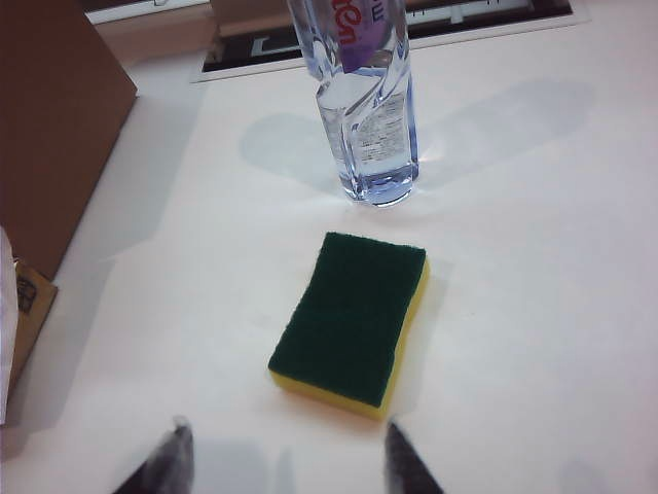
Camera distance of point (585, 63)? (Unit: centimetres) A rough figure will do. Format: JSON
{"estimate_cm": 39}
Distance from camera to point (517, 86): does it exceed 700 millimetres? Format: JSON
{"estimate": false}
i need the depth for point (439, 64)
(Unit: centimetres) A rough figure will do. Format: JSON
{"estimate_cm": 43}
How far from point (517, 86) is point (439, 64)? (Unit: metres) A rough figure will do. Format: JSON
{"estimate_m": 0.08}
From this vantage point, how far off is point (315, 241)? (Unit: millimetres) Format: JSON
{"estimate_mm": 348}
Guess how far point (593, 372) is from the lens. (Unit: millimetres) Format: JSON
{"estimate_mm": 258}
